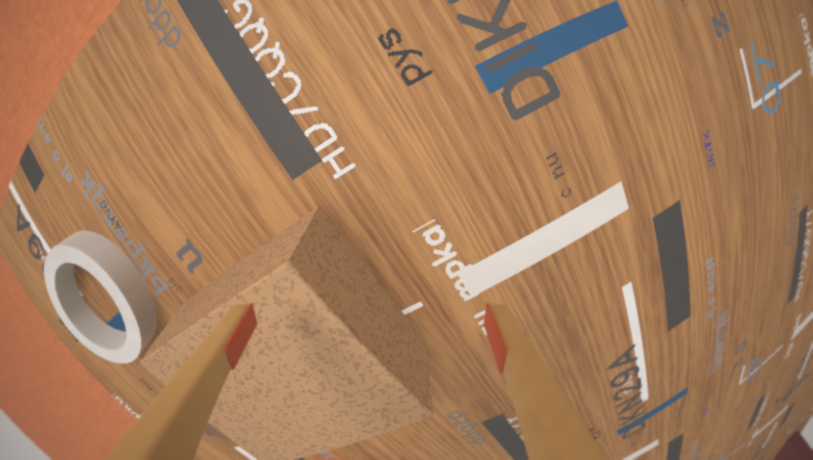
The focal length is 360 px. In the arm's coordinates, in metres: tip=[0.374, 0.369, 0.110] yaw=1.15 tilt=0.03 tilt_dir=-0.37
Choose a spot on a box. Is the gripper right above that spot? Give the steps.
Box: pixel (305, 348)
Spot straight below the gripper: (378, 216)
Gap right in the image ≈ -0.030 m
Gap up in the image ≈ -0.035 m
Image right, in the arm's axes = (cos(yaw), sin(yaw)) = (cos(1.15), sin(1.15)) = (0.408, 0.913)
Image up, in the arm's axes = (-sin(yaw), cos(yaw)) = (-0.913, 0.408)
Move = gap right · image right + gap up · image up = -0.030 · (0.408, 0.913) + (-0.035) · (-0.913, 0.408) = (0.020, -0.042) m
Goal = tip + move = (0.374, 0.369) + (0.020, -0.042) = (0.394, 0.327) m
Distance to move = √(0.020² + (-0.042)²) = 0.047 m
Lined up (within 0.02 m)? 0.047 ≥ 0.02, so no
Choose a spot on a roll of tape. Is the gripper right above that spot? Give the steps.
Roll of tape: pixel (118, 285)
Spot straight below the gripper: (378, 216)
Gap right in the image ≈ -0.168 m
Gap up in the image ≈ -0.035 m
Image right, in the arm's axes = (cos(yaw), sin(yaw)) = (cos(1.15), sin(1.15)) = (0.408, 0.913)
Image up, in the arm's axes = (-sin(yaw), cos(yaw)) = (-0.913, 0.408)
Move = gap right · image right + gap up · image up = -0.168 · (0.408, 0.913) + (-0.035) · (-0.913, 0.408) = (-0.037, -0.168) m
Goal = tip + move = (0.374, 0.369) + (-0.037, -0.168) = (0.337, 0.201) m
Distance to move = √((-0.037)² + (-0.168)²) = 0.172 m
Lined up (within 0.02 m)? 0.172 ≥ 0.02, so no
